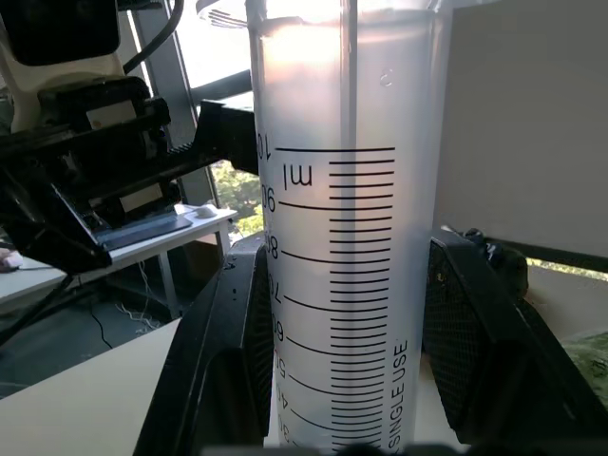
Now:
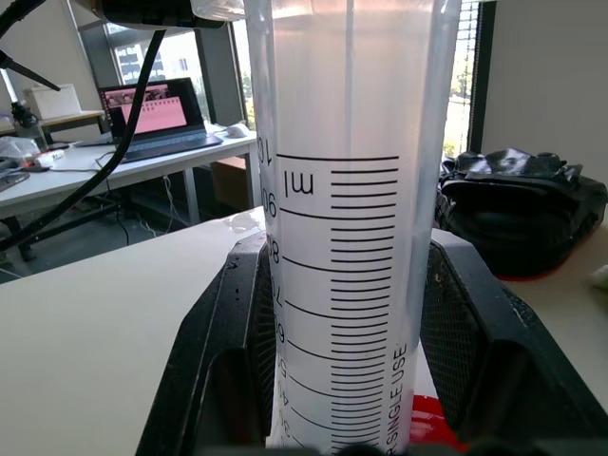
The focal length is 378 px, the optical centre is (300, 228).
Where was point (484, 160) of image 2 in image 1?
hidden
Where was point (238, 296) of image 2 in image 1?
on the gripper
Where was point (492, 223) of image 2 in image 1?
hidden
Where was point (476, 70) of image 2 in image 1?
hidden
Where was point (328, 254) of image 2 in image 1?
moved
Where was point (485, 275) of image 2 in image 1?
on the gripper
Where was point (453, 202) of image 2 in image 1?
hidden
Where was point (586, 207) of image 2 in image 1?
[508, 282]
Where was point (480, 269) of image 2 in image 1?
on the gripper
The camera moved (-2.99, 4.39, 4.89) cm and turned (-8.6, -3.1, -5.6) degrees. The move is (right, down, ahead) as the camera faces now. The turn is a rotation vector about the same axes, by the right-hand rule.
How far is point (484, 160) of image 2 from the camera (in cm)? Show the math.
In image 1: hidden, so can't triangulate
Estimated depth ≈ 47.4 cm
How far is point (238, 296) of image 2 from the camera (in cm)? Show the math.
In image 1: it moves with the camera, so can't triangulate
Estimated depth ≈ 6.8 cm
